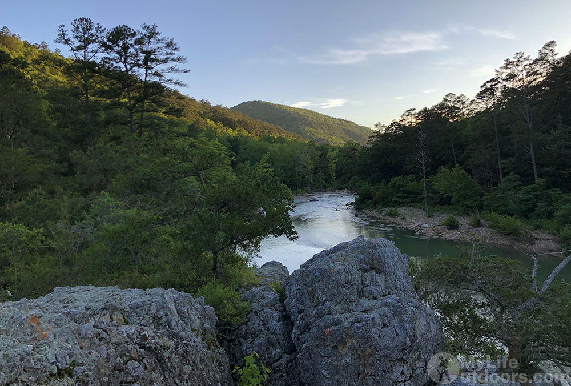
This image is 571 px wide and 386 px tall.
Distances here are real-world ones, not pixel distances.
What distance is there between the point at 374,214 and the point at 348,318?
27.9 metres

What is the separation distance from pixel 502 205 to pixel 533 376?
20115 mm

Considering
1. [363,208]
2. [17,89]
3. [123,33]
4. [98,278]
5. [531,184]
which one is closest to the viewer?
[98,278]

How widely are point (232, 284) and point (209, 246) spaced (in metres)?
1.21

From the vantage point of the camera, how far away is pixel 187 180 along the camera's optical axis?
10.6 metres

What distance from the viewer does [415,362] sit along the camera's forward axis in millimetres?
5613

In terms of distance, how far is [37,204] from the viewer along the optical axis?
421 inches

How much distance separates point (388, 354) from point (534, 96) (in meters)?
27.9

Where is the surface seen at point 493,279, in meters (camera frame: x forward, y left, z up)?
(7.76, -5.20, -2.17)

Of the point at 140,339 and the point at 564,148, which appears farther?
the point at 564,148

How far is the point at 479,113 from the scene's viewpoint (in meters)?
32.8

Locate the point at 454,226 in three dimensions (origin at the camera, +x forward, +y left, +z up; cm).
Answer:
(2286, -1246, -247)

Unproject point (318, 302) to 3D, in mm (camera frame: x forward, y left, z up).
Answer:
(6219, -671, -2208)

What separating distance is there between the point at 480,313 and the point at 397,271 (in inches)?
110

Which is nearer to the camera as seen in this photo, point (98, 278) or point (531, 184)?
point (98, 278)

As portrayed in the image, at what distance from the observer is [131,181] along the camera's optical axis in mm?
9398

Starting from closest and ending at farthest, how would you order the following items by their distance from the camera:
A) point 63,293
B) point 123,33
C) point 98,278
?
point 63,293, point 98,278, point 123,33

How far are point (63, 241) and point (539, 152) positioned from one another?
28.7 metres

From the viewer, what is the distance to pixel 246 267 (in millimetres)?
9484

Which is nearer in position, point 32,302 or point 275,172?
point 32,302

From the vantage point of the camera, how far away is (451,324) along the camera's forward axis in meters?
7.18

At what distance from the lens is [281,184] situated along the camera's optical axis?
9.24m

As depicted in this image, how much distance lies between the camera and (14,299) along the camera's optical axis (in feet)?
23.3
